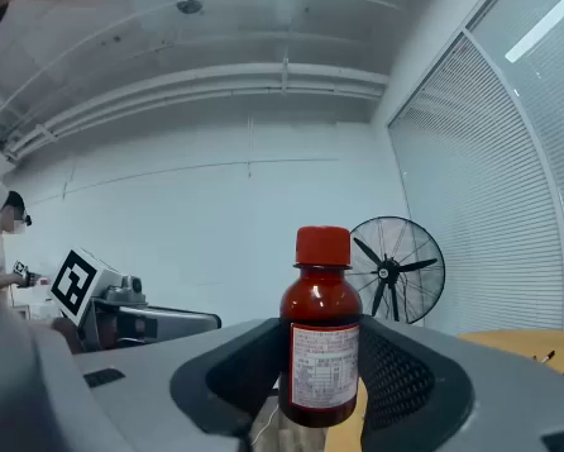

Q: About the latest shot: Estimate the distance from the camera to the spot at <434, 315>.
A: Estimated at 43.6 in.
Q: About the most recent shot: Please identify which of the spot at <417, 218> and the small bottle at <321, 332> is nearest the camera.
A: The small bottle at <321, 332> is closer to the camera.
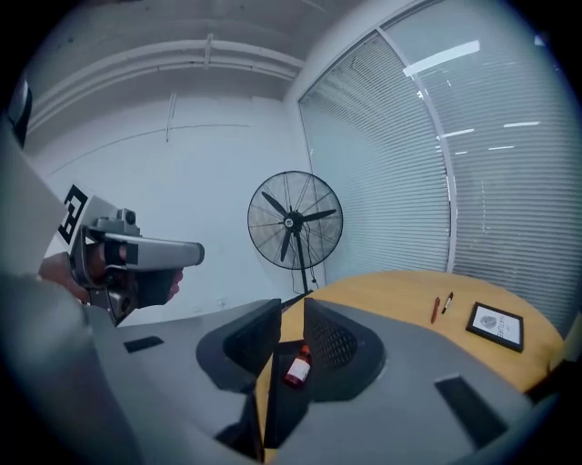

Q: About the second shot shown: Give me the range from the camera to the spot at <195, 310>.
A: Roughly 40.2 in.
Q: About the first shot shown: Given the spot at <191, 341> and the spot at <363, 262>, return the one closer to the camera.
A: The spot at <191, 341> is closest.
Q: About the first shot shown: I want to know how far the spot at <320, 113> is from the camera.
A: Maybe 73.7 in.
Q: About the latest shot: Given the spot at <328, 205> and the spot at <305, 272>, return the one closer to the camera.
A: The spot at <328, 205>.
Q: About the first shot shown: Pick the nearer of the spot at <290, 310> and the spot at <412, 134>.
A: The nearer one is the spot at <290, 310>.
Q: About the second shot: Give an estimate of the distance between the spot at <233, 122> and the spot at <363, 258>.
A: My estimate is 70.3 in.
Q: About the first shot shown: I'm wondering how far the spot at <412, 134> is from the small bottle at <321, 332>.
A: Best guess: 67.7 in.
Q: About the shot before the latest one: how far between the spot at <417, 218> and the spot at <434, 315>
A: My estimate is 31.5 in.
